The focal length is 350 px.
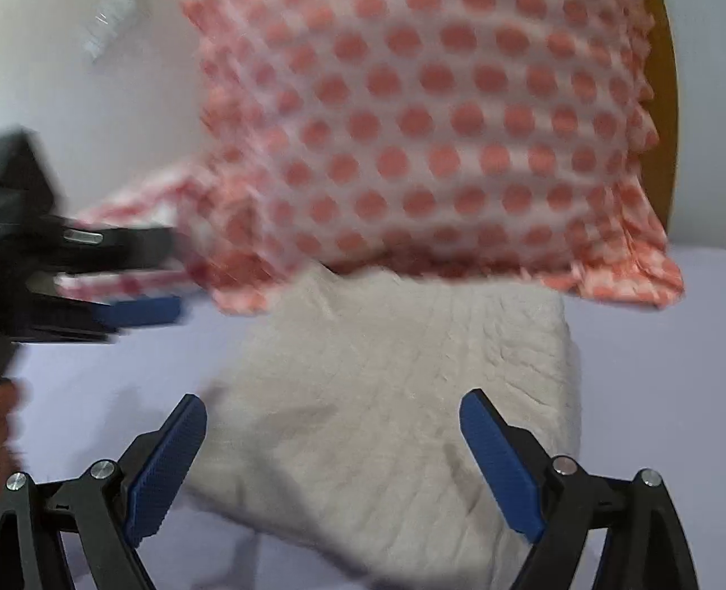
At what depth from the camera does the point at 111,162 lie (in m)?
0.478

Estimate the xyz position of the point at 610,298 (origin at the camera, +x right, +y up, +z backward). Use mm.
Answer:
(232, -2, -260)

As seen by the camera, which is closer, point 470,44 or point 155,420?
point 470,44

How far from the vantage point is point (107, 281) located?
1.329 ft

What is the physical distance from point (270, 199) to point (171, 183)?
0.170m

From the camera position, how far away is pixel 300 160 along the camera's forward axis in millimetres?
294

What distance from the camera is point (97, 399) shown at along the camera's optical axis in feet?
0.905

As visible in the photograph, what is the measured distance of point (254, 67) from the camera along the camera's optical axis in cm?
26.1

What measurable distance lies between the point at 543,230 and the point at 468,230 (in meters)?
0.071

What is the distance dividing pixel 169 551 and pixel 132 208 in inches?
17.27

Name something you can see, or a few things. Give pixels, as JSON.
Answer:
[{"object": "sweater", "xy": [407, 384]}]

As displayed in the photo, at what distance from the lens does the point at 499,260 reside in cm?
31.3

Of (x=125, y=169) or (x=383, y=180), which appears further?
(x=125, y=169)

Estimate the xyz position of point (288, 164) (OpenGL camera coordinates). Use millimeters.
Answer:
(-68, 122, -299)

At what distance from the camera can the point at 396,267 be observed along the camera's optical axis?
13.51 inches

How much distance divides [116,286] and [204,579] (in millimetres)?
424

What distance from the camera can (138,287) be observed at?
410 mm

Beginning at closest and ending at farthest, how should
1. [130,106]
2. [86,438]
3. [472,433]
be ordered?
[472,433] < [86,438] < [130,106]
